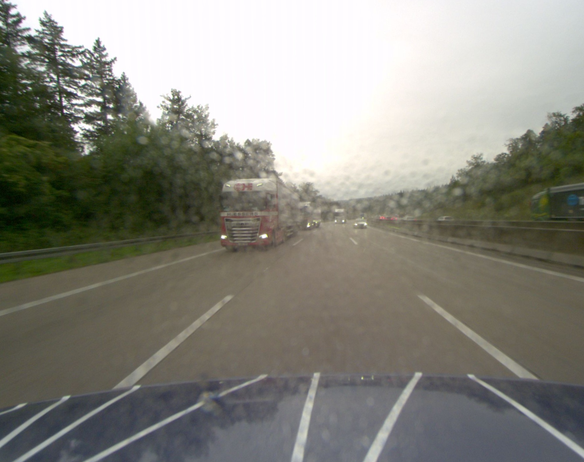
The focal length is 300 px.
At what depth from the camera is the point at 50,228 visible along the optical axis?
17.5 meters

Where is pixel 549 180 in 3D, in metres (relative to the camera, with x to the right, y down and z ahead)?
(45.88, -8.95, 49.18)

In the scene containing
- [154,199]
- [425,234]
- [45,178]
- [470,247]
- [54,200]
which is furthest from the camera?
[154,199]

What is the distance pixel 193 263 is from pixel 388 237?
51.4ft

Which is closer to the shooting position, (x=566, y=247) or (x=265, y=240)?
(x=566, y=247)

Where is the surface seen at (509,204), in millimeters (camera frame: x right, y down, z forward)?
(39415, -4709, 50855)

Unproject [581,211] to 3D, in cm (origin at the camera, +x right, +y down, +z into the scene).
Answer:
(2358, -158, 2231)

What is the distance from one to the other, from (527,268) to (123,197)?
25721mm

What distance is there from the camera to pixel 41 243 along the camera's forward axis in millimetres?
14848

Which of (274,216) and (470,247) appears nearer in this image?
(470,247)

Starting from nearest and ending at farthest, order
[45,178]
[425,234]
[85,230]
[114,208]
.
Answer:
[45,178] → [85,230] → [425,234] → [114,208]

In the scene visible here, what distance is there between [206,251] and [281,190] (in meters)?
5.88

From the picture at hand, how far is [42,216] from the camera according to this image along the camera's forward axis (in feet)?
52.2

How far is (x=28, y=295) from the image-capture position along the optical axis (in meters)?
7.93

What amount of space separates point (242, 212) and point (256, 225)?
0.98m

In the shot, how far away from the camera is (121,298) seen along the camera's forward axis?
23.5 ft

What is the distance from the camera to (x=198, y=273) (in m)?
10.1

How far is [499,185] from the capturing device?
2447 inches

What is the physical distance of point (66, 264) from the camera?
1214 cm

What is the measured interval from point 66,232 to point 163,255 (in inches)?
235

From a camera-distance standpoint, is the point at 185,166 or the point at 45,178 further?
the point at 185,166

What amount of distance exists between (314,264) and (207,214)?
84.7ft

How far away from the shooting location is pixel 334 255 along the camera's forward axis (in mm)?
13028
